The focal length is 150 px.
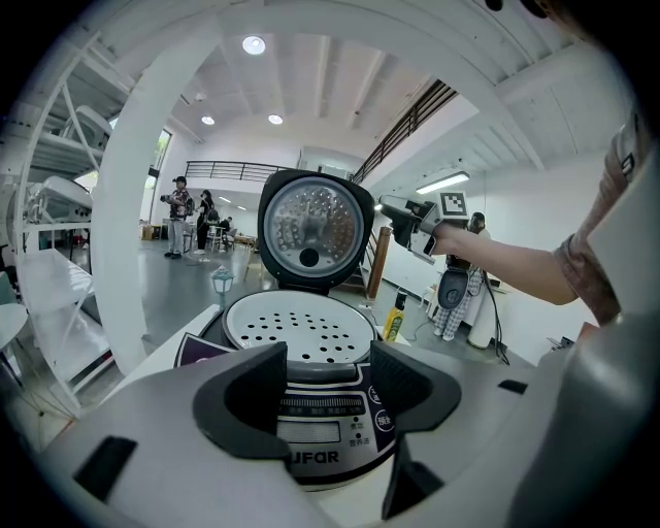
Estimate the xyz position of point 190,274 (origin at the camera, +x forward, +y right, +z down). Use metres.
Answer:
(2.140, -2.378, 0.143)

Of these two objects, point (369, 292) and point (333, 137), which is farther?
point (333, 137)

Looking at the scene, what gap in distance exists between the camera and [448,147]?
152.1 centimetres

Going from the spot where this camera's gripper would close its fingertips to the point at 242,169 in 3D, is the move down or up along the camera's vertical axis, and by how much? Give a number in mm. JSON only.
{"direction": "up", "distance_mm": 4105}

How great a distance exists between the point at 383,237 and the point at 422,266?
4.646 ft

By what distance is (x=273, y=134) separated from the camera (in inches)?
210.44

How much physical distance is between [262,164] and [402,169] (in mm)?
5691

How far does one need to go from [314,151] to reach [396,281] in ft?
21.284

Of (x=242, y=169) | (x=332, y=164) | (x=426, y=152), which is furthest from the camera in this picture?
(x=332, y=164)

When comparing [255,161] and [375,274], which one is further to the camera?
[255,161]

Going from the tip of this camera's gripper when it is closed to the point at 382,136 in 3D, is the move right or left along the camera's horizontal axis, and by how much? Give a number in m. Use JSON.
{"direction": "right", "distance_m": 2.303}

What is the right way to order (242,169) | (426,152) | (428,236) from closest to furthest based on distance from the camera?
(428,236), (426,152), (242,169)

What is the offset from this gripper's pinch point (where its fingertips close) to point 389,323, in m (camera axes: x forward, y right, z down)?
(0.426, 0.213, 0.157)

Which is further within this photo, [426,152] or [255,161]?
[255,161]

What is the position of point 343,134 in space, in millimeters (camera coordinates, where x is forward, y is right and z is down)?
(5678, 639, -5861)

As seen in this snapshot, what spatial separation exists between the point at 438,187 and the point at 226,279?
336.2 cm

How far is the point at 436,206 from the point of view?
0.868ft

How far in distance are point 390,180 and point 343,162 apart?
441.4cm

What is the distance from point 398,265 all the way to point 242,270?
3.935m

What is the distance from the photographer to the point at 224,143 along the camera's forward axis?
4974 millimetres

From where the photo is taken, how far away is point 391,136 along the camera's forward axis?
2.942 meters

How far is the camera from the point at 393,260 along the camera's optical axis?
4.515m

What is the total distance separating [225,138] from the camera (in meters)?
4.905

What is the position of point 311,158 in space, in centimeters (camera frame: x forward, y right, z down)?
(630.4, -80.7, -498.9)

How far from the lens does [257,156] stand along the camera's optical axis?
5.475 m

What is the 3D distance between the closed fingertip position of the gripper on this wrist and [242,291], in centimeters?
231.8

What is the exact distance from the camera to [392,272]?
447.3cm
